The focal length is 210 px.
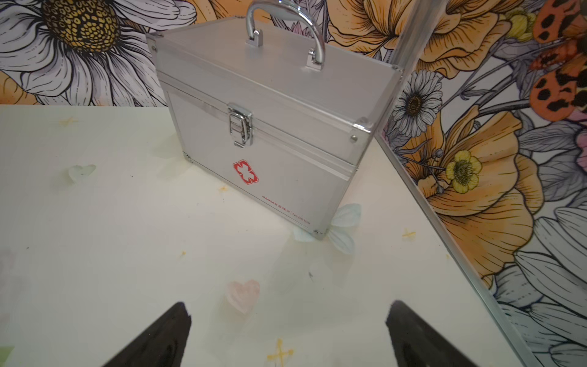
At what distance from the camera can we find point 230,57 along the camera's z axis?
0.210m

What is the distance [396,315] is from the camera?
8.6 centimetres

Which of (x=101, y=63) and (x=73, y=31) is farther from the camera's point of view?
(x=101, y=63)

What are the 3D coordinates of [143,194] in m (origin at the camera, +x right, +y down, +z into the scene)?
(-0.206, 0.003, 0.293)

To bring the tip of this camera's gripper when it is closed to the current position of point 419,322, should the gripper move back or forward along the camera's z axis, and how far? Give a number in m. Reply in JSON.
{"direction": "back", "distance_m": 0.019}

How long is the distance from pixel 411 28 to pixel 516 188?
32.6 centimetres

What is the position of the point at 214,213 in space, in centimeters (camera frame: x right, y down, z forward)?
(-10.3, 2.8, 28.6)

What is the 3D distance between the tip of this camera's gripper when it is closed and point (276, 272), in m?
0.157

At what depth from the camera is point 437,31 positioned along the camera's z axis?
37.7cm

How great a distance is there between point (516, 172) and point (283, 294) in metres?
0.345

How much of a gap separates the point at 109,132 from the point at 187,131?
0.189 metres

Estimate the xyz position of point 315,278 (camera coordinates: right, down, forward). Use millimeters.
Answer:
(32, 97, 248)

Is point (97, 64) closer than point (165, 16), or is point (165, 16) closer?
point (165, 16)

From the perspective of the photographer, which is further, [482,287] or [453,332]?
[482,287]

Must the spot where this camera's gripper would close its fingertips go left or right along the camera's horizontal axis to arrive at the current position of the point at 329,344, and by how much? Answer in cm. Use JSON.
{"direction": "right", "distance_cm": 4.2}

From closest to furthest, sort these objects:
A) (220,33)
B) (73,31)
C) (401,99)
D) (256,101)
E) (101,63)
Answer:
(256,101) → (220,33) → (73,31) → (101,63) → (401,99)

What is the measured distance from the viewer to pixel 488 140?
30.8cm

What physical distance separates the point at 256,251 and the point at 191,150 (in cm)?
18.0

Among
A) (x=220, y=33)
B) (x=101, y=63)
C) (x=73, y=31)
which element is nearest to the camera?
(x=220, y=33)

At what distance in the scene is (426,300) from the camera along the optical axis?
247mm

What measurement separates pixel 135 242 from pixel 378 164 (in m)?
0.401

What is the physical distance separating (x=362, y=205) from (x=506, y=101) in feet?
0.767

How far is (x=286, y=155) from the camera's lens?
222 mm

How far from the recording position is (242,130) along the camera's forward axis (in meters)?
0.225

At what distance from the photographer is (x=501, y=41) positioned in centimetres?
28.6

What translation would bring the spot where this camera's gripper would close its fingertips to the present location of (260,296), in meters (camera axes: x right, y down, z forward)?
(-0.031, 0.058, 0.134)

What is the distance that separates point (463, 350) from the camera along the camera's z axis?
220mm
